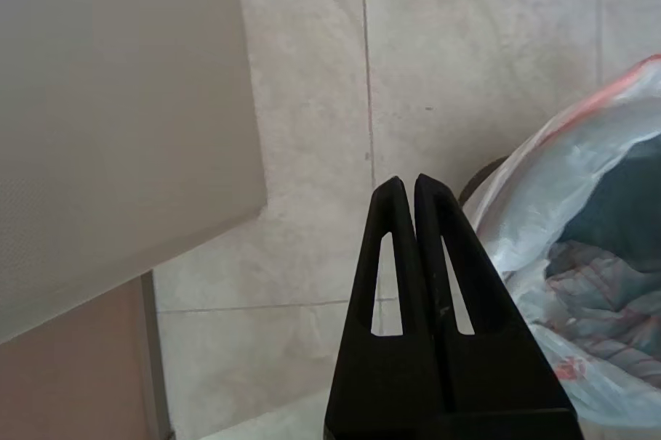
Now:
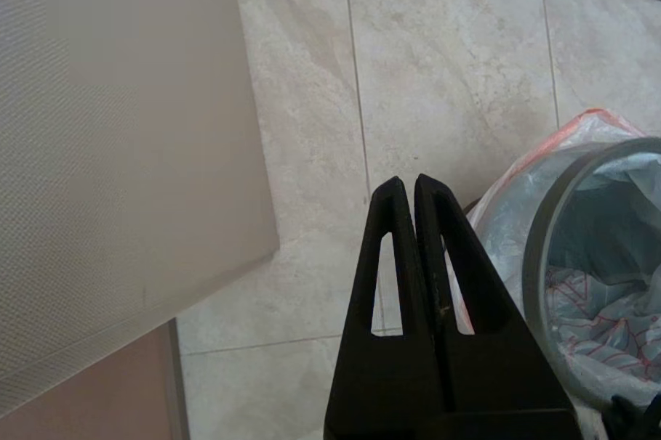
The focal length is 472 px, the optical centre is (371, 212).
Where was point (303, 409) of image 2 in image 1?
[287, 377]
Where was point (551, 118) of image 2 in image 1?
[591, 71]
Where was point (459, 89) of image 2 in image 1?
[485, 29]
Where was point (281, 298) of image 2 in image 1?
[267, 258]
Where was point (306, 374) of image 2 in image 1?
[292, 341]
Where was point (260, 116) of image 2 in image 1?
[251, 50]
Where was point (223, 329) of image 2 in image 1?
[203, 288]
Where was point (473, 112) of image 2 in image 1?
[500, 57]
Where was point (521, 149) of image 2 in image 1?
[552, 105]
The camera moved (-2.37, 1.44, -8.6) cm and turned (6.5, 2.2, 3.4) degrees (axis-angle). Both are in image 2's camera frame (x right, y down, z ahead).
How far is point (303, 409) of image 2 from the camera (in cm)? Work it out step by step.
In image 1: (287, 377)
Lens distortion: small
With the camera's turn undone = (287, 377) rotated by (-6.5, -2.2, -3.4) degrees = (276, 447)
Parallax in y = 447 - 409 = 38 px
Pixels from centre = 447 - 212 = 235 px
Depth = (focal length * move down - pixels from centre * move ahead) / parallax = (472 * 1.44 - 235 * (-8.6)) / 38 = (679.68 - (-2021)) / 38 = 2700.68 / 38 = 71.1 cm
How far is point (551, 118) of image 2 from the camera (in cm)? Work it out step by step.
In image 1: (591, 71)
Lens distortion: small
With the camera's turn undone = (591, 71) rotated by (-6.5, -2.2, -3.4) degrees = (557, 118)
Parallax in x = 557 - 551 = 6 px, too small to triangulate
Depth by eye ~ 74.2 cm
